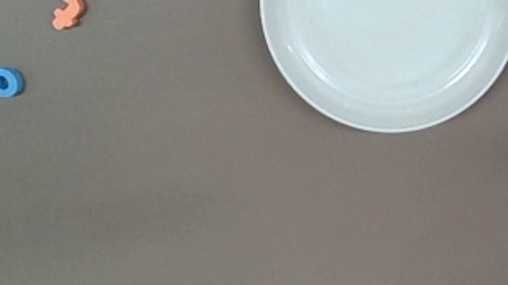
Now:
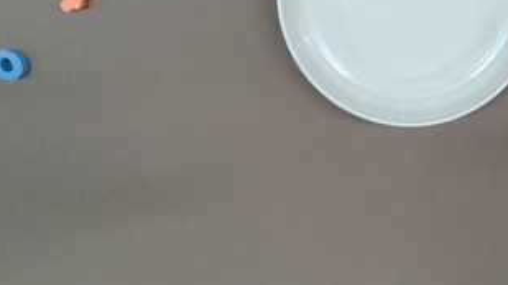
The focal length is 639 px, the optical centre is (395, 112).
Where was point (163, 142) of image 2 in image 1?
[155, 154]
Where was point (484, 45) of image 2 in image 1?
[464, 50]
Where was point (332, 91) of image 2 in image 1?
[317, 99]
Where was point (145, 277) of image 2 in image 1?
out of view
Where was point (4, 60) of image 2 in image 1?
out of view
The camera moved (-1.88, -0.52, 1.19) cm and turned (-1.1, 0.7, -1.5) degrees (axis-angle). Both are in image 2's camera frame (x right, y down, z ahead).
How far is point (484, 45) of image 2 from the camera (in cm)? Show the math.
Same point in image 1: (464, 50)
Lens distortion: small
With the camera's turn undone = (464, 50) rotated by (1.1, -0.7, 1.5) degrees = (458, 39)
Parallax in x = 458 - 484 = -26 px
Pixels from centre = 458 - 395 = 63 px
Depth = (focal length · move right - pixels from centre · move ahead) / parallax = (639 · (-1.88) - 63 · 1.19) / (-26) = (-1201.32 - 74.97) / (-26) = -1276.29 / (-26) = 49.1 cm
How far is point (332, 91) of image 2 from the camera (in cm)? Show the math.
Same point in image 1: (317, 99)
Lens distortion: small
With the camera's turn undone = (317, 99) rotated by (1.1, -0.7, 1.5) degrees = (310, 85)
Parallax in x = 310 - 332 = -22 px
Pixels from centre = 310 - 395 = -85 px
Depth = (focal length · move right - pixels from centre · move ahead) / parallax = (639 · (-1.88) - (-85) · 1.19) / (-22) = (-1201.32 - (-101.15)) / (-22) = -1100.17 / (-22) = 50.0 cm
